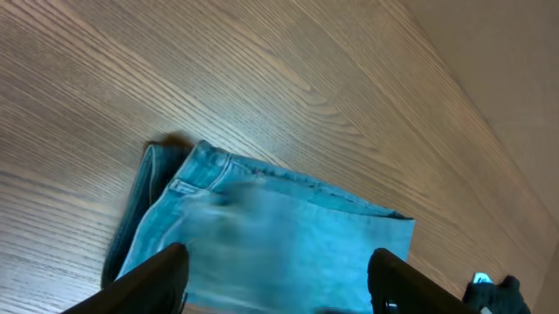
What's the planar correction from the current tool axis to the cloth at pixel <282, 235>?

Right 4 millimeters, then down 221 millimeters.

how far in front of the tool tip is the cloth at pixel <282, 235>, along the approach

261 millimeters.

